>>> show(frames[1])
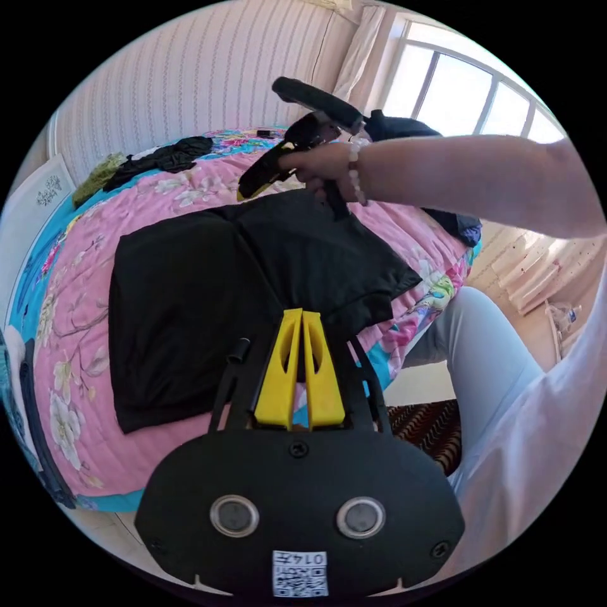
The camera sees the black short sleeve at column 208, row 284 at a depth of 21 cm.
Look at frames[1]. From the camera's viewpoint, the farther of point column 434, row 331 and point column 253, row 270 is point column 434, row 331.
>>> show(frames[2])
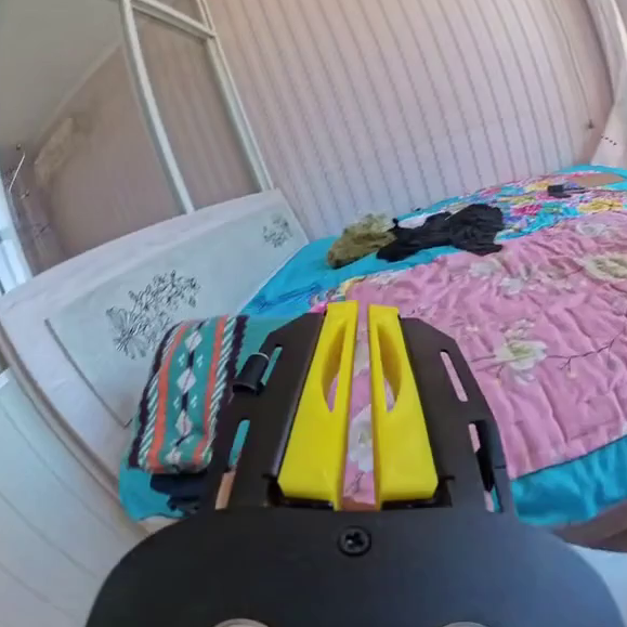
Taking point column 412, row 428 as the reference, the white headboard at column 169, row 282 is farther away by 96 cm.
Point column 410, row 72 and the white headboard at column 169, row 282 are 192 cm apart.
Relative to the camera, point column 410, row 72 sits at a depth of 155 cm.
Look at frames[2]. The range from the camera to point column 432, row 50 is 144 cm.
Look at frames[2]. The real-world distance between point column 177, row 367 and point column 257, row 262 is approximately 111 cm.
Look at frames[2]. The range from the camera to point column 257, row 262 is 156 cm.
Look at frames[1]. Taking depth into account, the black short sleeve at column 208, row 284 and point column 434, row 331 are 50 cm apart.
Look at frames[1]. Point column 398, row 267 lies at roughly 29 cm from the camera.
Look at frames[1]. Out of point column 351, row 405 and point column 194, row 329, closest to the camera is point column 351, row 405.
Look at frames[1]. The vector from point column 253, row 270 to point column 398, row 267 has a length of 24 cm.
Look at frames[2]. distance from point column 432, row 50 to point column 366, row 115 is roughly 65 cm
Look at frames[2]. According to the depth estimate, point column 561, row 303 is 50 cm from the camera.
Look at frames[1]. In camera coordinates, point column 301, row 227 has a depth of 29 cm.
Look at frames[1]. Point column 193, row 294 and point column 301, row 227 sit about 21 cm from each other.
